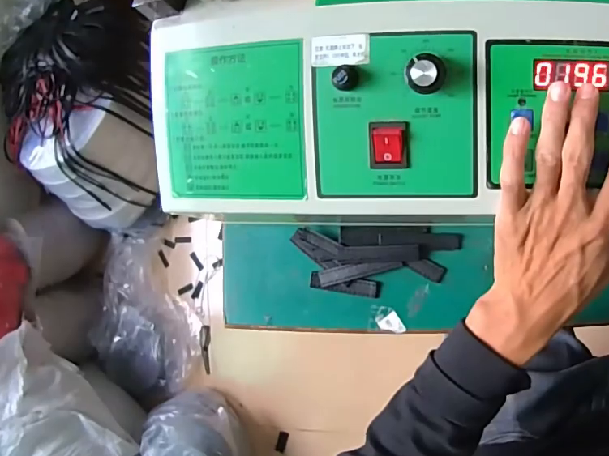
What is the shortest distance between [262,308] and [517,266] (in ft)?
0.90

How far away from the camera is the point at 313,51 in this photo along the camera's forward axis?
32.1 centimetres

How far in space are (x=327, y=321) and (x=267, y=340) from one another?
1.03m

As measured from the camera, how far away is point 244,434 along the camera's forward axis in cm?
123.9

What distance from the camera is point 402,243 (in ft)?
1.47

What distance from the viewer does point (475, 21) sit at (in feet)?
0.93

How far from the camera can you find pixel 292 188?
1.162ft

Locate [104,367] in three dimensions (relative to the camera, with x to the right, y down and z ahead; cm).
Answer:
(-57.6, 37.4, 126.9)

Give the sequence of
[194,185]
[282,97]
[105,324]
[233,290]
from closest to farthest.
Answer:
[282,97]
[194,185]
[233,290]
[105,324]

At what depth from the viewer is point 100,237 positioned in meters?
1.32

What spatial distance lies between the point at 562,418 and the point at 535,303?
0.821 ft

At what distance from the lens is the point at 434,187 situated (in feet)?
1.05

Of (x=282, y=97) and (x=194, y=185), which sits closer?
(x=282, y=97)

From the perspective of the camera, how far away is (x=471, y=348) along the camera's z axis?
320 millimetres

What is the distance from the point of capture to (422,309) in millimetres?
452

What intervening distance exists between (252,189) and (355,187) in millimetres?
80

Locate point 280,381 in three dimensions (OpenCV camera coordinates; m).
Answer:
(-0.085, 0.419, 1.341)

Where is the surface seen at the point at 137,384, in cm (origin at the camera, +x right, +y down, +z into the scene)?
(-48.1, 41.6, 127.0)

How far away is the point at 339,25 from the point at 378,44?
0.03 metres

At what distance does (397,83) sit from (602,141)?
0.459 feet

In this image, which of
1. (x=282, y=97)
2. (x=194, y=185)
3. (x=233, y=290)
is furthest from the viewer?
(x=233, y=290)

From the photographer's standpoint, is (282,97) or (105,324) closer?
(282,97)
